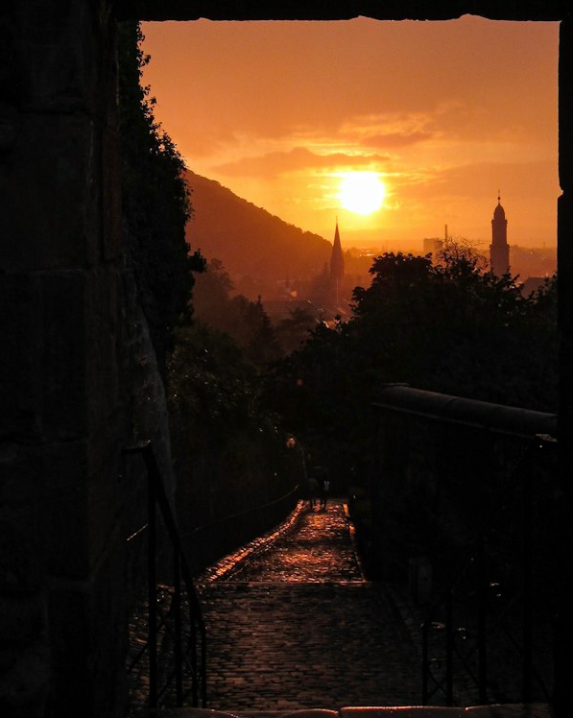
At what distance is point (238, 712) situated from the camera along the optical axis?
3839mm

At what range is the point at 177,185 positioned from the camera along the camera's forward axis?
51.7 feet

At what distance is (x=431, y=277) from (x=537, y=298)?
3.02 meters

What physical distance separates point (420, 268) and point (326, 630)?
24679 millimetres

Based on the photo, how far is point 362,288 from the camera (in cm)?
3103

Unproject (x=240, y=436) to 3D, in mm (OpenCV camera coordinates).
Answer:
(-1014, 1705, 22949)

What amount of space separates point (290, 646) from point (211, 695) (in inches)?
55.4

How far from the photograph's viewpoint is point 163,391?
15.2 metres

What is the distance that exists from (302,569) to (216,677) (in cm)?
730

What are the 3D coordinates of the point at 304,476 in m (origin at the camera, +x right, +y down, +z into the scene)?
(0.56, 3.63, 32.02)

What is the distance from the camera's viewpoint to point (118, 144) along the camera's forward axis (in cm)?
381

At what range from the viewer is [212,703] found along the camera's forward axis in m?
6.62

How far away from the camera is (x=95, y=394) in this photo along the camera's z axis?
3224 mm

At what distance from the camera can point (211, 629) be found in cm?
874

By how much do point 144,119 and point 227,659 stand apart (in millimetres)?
8908

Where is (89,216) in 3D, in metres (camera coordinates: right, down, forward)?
(-0.58, -0.42, 3.14)

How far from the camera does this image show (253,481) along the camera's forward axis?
24.5 meters
